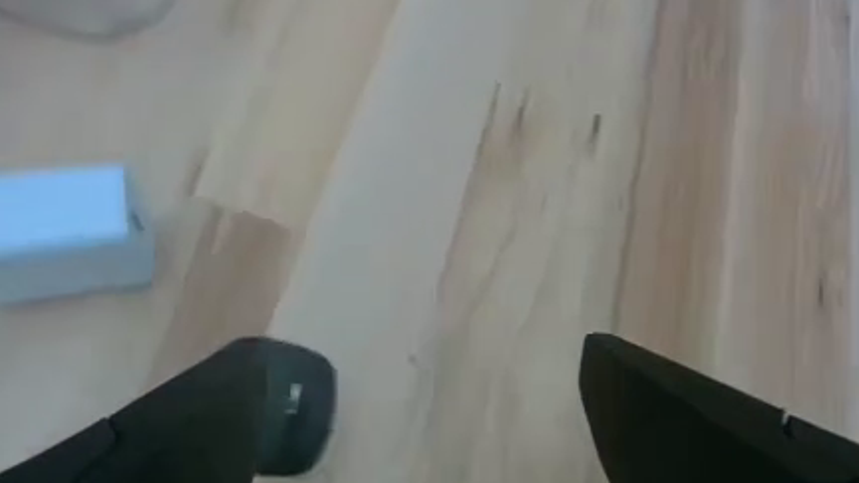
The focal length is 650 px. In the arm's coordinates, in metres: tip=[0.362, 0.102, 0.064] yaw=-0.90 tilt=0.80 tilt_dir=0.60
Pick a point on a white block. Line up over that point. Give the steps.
White block: pixel (32, 231)
Spot straight below the gripper: (391, 441)
Error right in the picture ≈ -0.089 m
Error up in the picture ≈ 0.041 m
Picture right, in the arm's axes = (cos(yaw), sin(yaw)) = (cos(-0.90), sin(-0.90)) = (0.622, -0.783)
Picture up, in the arm's axes = (-sin(yaw), cos(yaw)) = (0.783, 0.622)
Move = error right × picture right + error up × picture up = -0.089 × (0.622, -0.783) + 0.041 × (0.783, 0.622) = (-0.023, 0.095) m
Target = tip + move = (0.362, 0.102) + (-0.023, 0.095) = (0.339, 0.197) m
Length of the move = √((-0.023)² + 0.095²) = 0.098 m
Lined up already (within 0.02 m)? 0.098 ≥ 0.02, so no
